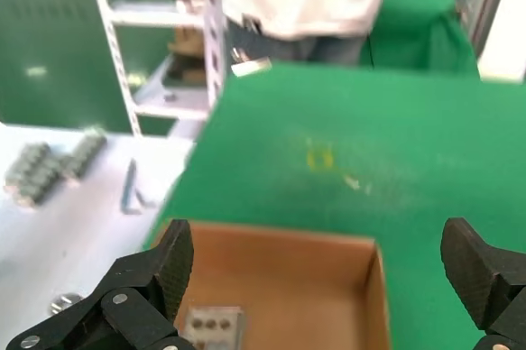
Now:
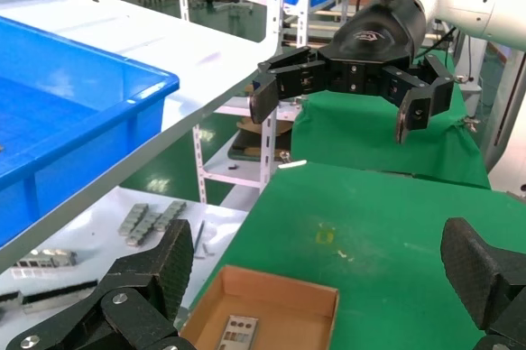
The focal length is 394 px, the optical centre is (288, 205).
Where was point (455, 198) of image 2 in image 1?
[480, 94]
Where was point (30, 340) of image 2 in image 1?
on the gripper
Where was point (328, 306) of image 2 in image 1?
[360, 270]
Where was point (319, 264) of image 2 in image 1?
[323, 201]
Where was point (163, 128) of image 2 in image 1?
out of view
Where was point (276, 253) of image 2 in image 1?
[252, 192]
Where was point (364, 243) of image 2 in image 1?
[381, 162]
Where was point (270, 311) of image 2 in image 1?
[259, 291]
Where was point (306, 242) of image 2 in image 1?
[294, 169]
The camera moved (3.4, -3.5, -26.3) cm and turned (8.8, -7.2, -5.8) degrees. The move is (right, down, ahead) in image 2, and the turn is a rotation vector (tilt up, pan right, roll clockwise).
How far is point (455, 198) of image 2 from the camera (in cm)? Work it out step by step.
Same point in image 1: (480, 94)
Lens distortion: small
Corrected for the turn = (480, 94) rotated by (-8.8, 7.2, 5.8) degrees = (547, 174)
Shift in x = 547 - 455 = 92 px
Pixels from centre = 547 - 288 = 259 px
Depth = (focal length * move right - pixels from centre * move ahead) / shift = (394 * 3.4 - 259 * (-26.3)) / 92 = (1339.6 - (-6811.7)) / 92 = 8151.3 / 92 = 88.6 cm
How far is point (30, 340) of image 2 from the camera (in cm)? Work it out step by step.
Same point in image 1: it moves with the camera, so can't triangulate
Estimated depth: about 9.4 cm
